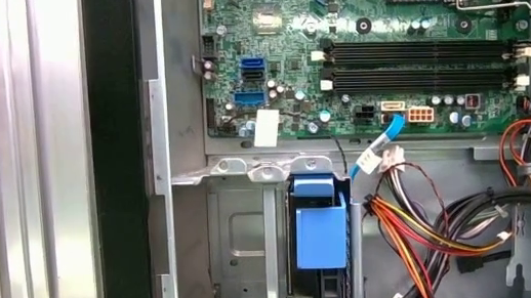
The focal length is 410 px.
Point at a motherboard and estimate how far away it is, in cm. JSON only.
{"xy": [336, 30], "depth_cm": 29.7}
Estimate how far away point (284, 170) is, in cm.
16.8
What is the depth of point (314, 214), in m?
0.17
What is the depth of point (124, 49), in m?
0.15
